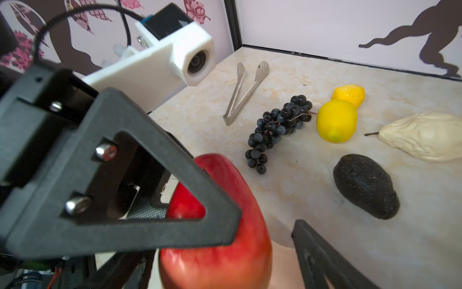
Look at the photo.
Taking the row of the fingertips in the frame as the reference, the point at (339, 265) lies below it.
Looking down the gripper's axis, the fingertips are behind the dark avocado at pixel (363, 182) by 0.096 m.
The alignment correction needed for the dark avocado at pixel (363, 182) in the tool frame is 0.179 m right and 0.053 m down.
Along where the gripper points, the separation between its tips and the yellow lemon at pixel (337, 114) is 0.195 m.
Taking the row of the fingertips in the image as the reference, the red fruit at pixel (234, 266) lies below it.
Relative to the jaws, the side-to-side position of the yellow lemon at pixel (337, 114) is 0.194 m right.
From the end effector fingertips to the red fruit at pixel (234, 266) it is 0.025 m.
